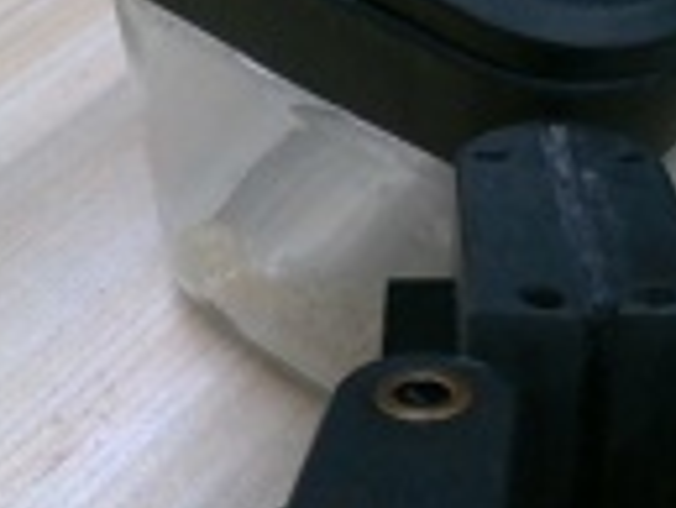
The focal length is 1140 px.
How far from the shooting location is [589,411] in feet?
0.261

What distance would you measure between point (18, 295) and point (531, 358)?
0.420ft

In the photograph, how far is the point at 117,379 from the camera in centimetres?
17.9

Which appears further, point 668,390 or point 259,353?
point 259,353

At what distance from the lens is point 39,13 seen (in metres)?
0.226

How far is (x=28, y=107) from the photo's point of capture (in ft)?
0.694

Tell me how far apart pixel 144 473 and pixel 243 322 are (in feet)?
0.086

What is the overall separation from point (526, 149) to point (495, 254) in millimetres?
18

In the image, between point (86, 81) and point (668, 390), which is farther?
point (86, 81)

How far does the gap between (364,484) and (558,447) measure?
0.019 m

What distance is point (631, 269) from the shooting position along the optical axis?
3.14 inches

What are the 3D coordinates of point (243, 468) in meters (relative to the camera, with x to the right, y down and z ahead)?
(-0.013, 0.031, 0.170)

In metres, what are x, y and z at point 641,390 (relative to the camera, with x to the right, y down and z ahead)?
(0.021, 0.009, 0.076)

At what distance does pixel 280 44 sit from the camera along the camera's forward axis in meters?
0.120

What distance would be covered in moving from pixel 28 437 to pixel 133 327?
0.90 inches

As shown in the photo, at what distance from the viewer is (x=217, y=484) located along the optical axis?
16.9cm

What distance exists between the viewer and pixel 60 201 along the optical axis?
199 mm

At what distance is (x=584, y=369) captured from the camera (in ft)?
0.255

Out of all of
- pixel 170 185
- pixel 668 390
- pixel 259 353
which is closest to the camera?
pixel 668 390

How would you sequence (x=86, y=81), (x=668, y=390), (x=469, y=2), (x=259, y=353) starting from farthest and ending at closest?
(x=86, y=81) → (x=259, y=353) → (x=469, y=2) → (x=668, y=390)

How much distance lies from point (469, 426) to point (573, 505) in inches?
0.63

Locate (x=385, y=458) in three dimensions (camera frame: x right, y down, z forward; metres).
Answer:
(0.003, 0.012, 0.067)

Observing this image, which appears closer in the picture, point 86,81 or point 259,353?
point 259,353
